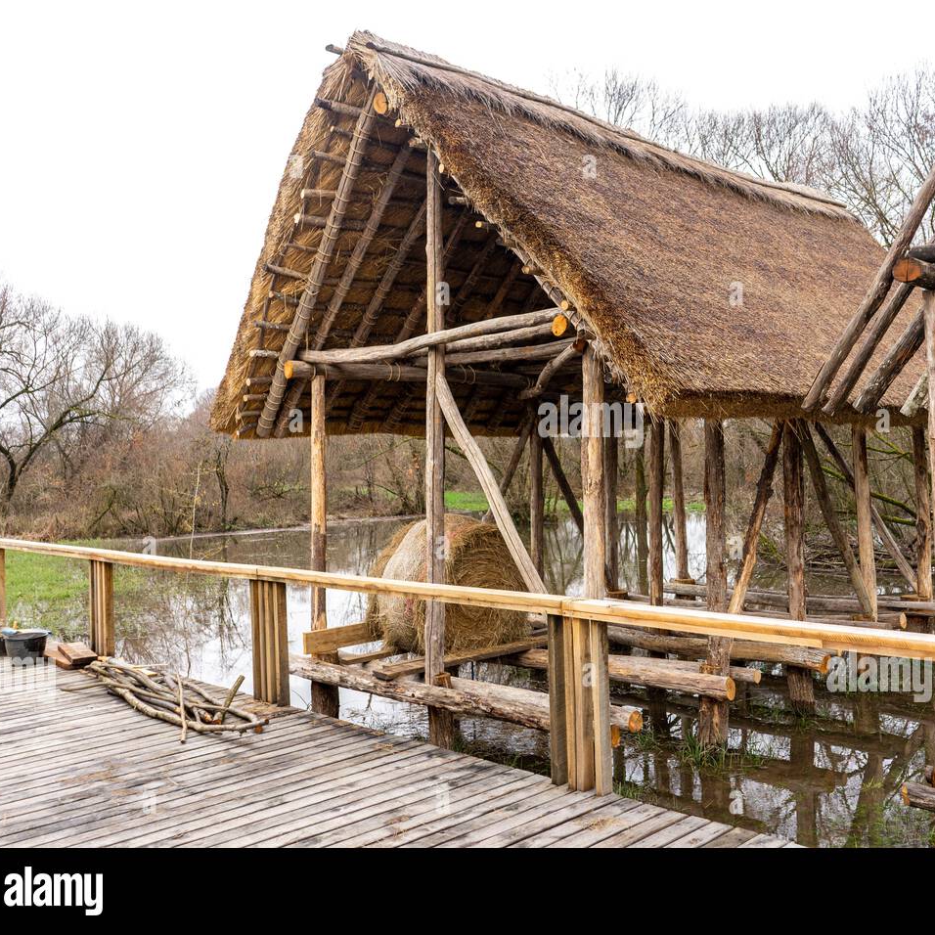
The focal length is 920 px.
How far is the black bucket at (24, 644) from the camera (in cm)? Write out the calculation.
Endpoints: (5, 644), (47, 642)
Physical span: about 35.1 cm
Apparent span = sqrt((47 - 5)^2 + (644 - 642)^2) = 42 px
Distance from the camera = focal length * physical span / apparent span = 920 * 35.1 / 42 = 768.9 cm
